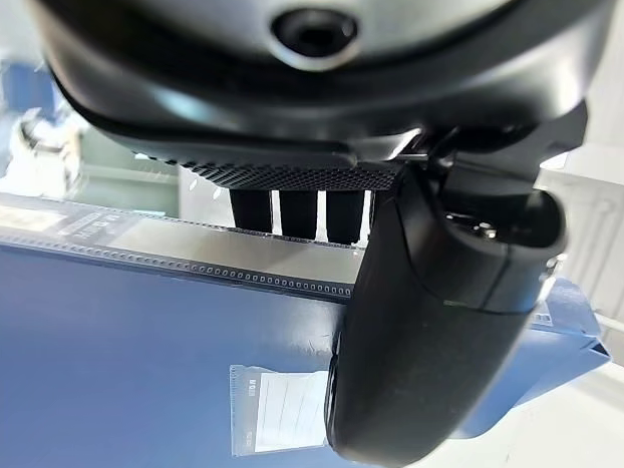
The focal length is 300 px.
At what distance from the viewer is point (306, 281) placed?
9.5cm

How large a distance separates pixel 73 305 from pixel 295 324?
0.232ft

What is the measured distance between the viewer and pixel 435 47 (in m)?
0.044

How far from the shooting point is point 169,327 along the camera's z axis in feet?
0.339

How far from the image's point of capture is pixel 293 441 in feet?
0.449

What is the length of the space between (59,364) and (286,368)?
0.084 m

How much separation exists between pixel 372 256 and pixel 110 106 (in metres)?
0.055

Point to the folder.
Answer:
[113, 365]

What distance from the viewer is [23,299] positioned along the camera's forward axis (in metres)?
0.101

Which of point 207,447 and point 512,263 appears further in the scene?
point 207,447

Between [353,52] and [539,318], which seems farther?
[539,318]

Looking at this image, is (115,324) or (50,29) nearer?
(50,29)

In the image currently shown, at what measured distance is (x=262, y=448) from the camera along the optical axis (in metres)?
0.141

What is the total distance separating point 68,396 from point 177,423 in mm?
44

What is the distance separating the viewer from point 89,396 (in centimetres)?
12.7

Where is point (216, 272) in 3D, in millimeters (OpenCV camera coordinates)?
(-29, 12, 95)

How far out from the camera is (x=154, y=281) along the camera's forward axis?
94mm

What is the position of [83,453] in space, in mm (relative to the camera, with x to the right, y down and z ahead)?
(-111, 108, 150)
